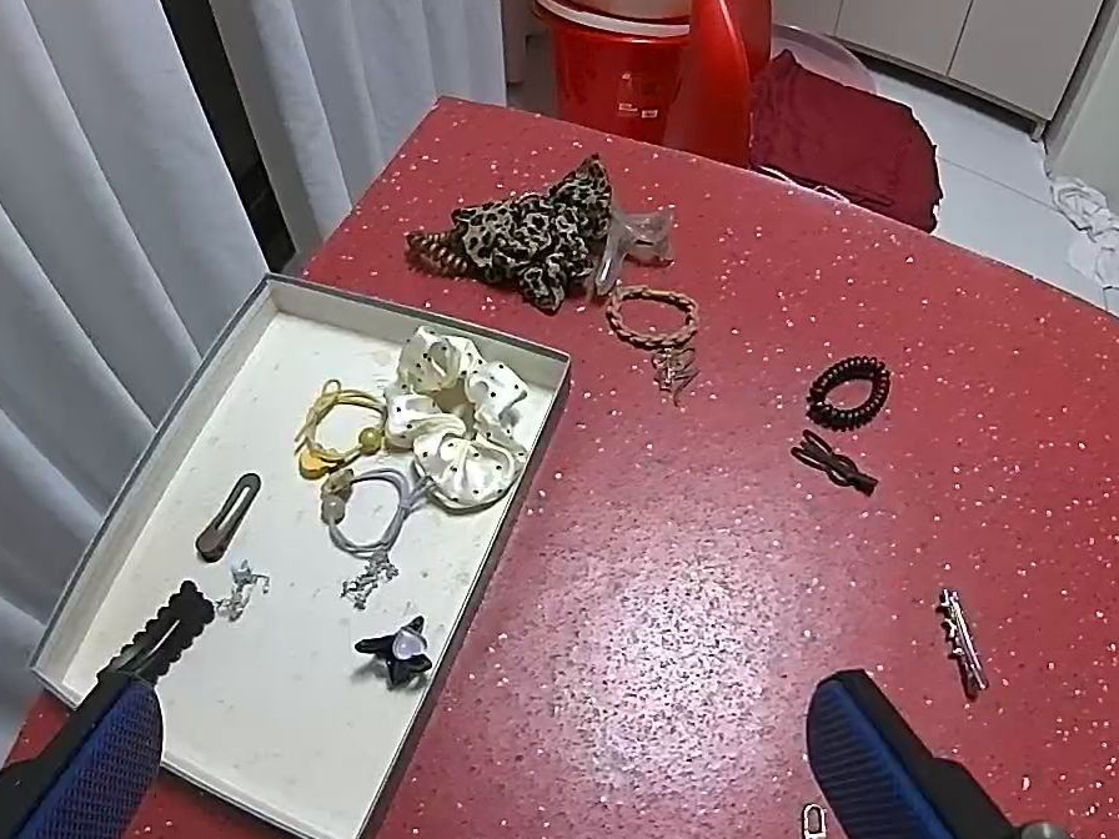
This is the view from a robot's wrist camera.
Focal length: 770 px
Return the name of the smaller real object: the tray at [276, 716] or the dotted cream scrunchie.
dotted cream scrunchie

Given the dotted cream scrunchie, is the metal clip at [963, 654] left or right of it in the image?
right

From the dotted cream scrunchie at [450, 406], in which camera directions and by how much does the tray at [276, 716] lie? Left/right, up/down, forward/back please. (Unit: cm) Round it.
left by 9, down by 16, back by 6

